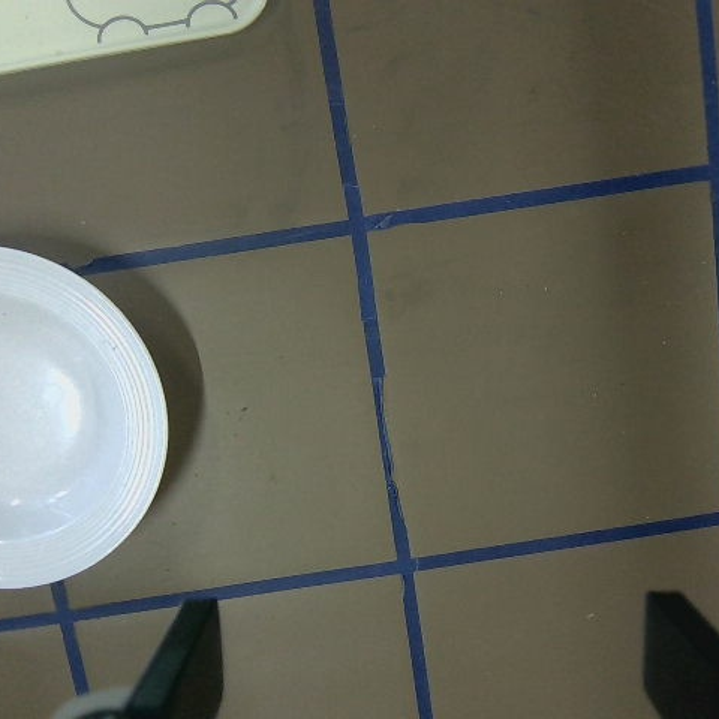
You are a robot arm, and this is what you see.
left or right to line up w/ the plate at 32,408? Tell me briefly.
With respect to the fingers, the plate at 32,408 is located on the left.
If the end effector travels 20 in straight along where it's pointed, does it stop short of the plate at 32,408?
No
